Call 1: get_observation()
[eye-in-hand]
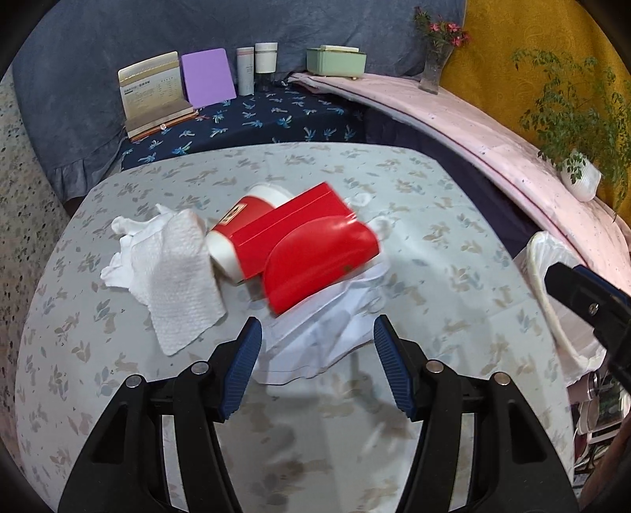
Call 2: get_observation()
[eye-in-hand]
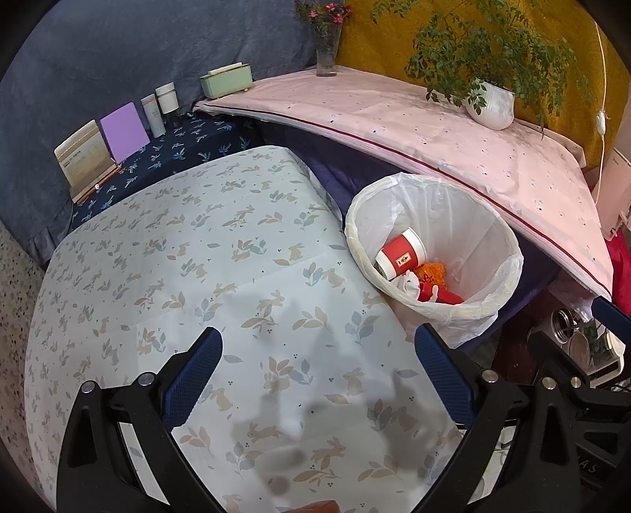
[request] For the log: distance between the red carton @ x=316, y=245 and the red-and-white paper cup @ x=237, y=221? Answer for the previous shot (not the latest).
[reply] Around 3.0 inches
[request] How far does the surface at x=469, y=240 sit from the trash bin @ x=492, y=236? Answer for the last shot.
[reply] Around 2.2 inches
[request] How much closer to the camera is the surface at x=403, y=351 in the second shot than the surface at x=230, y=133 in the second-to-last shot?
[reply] 10.9 inches
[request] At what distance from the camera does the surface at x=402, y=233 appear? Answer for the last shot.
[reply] Around 16.4 inches
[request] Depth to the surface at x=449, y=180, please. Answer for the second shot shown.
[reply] Around 13.4 inches
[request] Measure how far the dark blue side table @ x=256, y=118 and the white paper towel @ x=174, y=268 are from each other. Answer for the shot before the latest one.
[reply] Around 20.5 inches
